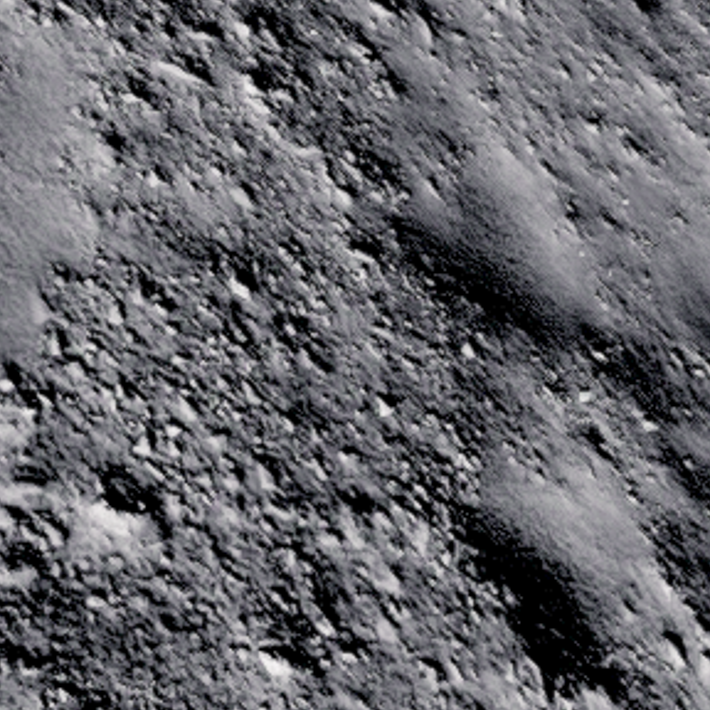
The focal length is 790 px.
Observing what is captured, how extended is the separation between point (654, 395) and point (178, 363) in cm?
220

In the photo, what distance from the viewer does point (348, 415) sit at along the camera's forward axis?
103 inches

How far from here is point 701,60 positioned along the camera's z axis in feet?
17.6

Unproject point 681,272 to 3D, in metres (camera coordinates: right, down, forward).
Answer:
(1.50, -0.43, 4.19)

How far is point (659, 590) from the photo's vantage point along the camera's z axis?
3201mm

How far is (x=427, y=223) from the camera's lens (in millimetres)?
3229

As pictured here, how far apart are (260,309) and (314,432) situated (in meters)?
0.42

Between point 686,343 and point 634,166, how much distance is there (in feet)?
3.27

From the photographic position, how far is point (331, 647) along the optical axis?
2292mm

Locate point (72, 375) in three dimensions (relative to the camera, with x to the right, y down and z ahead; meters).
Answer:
(-0.78, 0.06, 2.07)

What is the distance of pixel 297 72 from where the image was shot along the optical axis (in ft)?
10.2

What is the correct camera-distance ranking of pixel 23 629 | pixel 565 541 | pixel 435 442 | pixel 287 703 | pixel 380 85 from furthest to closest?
pixel 380 85
pixel 565 541
pixel 435 442
pixel 287 703
pixel 23 629

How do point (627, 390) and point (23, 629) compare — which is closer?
point (23, 629)

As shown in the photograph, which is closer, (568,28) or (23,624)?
(23,624)

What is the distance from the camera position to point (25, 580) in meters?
1.83

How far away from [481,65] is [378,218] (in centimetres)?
135

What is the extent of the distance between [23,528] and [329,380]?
1097 mm

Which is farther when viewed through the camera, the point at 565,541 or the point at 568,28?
the point at 568,28

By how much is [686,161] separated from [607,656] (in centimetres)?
287

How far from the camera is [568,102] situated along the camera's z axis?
4.25 metres

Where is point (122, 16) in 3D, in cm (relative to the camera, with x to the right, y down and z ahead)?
(-85, -124, 265)

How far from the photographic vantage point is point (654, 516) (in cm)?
335

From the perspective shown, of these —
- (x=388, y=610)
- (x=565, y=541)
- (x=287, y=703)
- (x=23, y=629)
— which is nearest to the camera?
(x=23, y=629)
